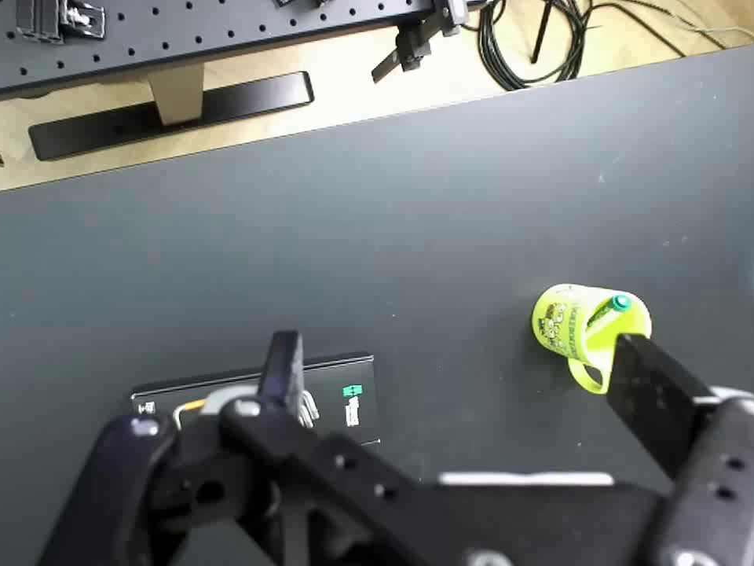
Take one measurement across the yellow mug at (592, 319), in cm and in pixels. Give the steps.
Real size ≈ 9.4 cm
Endpoints: (564, 356), (616, 290)
Size in pixels = √((616 - 564)² + (356 - 290)²) = 84 px
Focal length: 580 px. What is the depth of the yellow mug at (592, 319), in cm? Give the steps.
Distance = focal length × real size / size in pixels = 580 × 9.4 / 84 = 64.9 cm
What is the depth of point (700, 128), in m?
0.73
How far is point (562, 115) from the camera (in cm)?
67.8
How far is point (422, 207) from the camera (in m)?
0.64
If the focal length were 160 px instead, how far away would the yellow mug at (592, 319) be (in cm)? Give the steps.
Distance = focal length × real size / size in pixels = 160 × 9.4 / 84 = 17.9 cm
